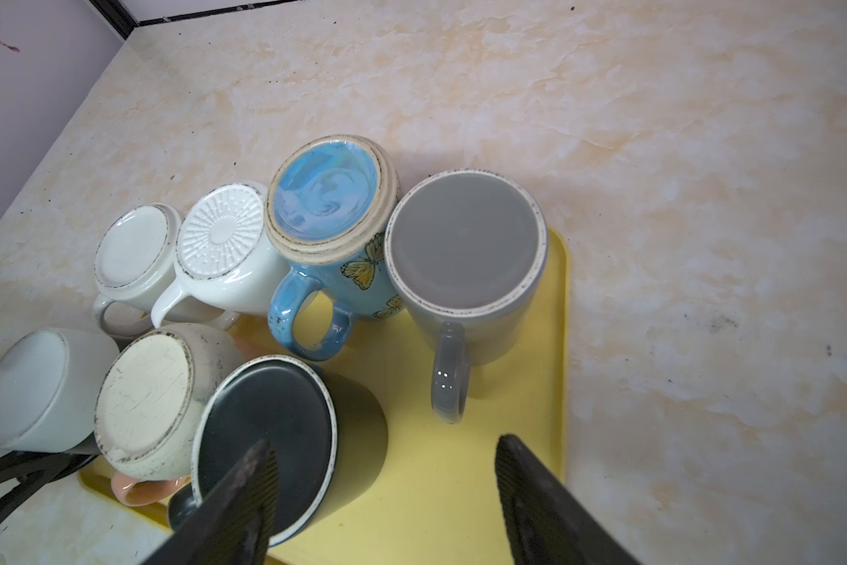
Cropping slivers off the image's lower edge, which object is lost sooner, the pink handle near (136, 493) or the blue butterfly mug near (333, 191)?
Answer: the pink handle
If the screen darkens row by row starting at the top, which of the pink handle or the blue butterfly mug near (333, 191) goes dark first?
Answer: the blue butterfly mug
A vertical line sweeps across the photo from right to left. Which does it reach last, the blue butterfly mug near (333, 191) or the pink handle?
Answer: the pink handle
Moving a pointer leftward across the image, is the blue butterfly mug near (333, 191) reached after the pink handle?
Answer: no
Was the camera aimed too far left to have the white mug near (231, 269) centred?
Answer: no
